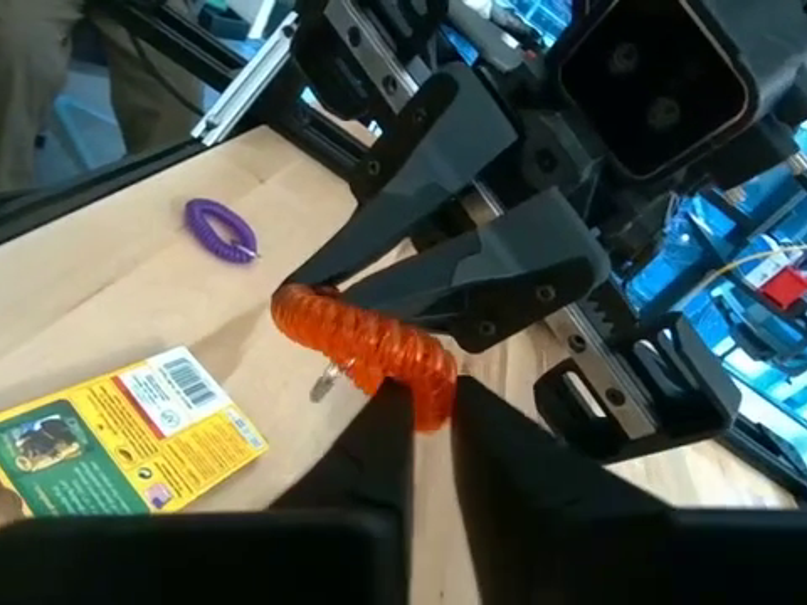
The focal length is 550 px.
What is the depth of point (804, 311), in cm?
215.7
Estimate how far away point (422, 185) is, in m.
0.14
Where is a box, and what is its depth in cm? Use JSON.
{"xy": [120, 446], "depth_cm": 22.5}
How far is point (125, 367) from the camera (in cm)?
26.5
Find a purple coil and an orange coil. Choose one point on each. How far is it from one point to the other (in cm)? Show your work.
Purple coil: pixel (236, 251), depth ≈ 36.9 cm
Orange coil: pixel (379, 347), depth ≈ 10.3 cm
Offset in the image plane ≈ 11.0 cm
Depth offset = 36.9 - 10.3 = 26.6 cm
Distance = √(offset in the image plane² + depth offset²) = √(11.0² + 26.6²) = 28.8 cm
